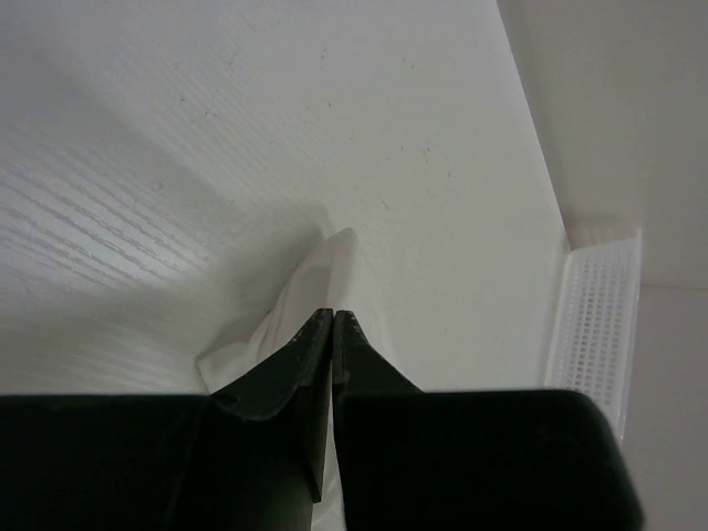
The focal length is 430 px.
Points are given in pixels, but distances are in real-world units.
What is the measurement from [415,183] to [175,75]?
0.186 meters

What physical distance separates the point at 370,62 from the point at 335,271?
12.6 cm

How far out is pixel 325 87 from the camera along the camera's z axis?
0.741 ft

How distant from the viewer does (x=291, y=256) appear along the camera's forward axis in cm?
21.5

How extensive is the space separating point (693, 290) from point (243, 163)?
3.119 ft

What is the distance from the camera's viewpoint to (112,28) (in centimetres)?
14.2

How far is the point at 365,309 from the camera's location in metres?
0.265

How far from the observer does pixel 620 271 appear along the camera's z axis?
26.50 inches

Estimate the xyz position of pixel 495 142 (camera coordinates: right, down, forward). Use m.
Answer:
(0.149, -0.129, 0.427)

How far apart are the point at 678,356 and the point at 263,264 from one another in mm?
893

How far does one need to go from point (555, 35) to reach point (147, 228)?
1.559 feet

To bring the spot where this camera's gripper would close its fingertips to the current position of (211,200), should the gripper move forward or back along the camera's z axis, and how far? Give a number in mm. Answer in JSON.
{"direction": "forward", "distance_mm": 27}

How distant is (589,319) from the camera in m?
0.673

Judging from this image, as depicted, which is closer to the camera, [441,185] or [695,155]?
[441,185]

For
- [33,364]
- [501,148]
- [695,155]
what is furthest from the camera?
[695,155]

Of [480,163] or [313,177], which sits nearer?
[313,177]

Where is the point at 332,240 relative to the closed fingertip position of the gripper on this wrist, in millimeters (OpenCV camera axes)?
(-3, -34, 89)

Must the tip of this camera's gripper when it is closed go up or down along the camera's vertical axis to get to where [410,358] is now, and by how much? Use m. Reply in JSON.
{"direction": "down", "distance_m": 0.048}

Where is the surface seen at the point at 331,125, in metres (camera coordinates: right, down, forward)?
(-0.008, -0.078, 0.231)

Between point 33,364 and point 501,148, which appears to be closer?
point 33,364

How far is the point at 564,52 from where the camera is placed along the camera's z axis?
0.463 metres

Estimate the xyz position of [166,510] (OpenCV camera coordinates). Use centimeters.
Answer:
(-1.2, 1.6, 2.9)

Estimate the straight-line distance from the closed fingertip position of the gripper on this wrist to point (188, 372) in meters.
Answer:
0.068

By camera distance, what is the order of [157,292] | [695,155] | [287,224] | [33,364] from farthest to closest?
[695,155] > [287,224] > [157,292] > [33,364]

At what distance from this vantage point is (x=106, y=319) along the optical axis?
14.7 centimetres

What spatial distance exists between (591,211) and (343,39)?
615 millimetres

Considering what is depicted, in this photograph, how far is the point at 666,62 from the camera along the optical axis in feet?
1.432
